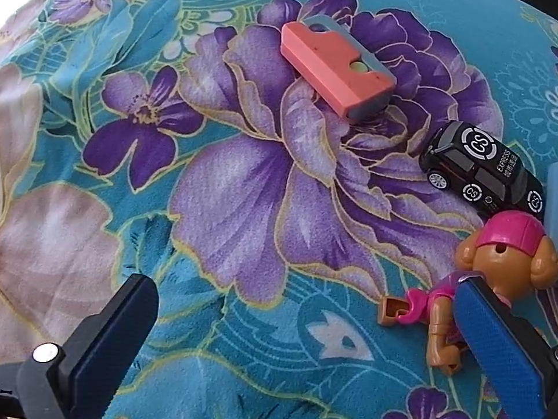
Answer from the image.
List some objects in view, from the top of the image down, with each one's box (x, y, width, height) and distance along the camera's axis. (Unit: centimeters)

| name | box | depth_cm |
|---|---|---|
| orange and blue toy | [280, 15, 117, 108] | 17.7 |
| black toy car | [419, 121, 126, 99] | 15.4 |

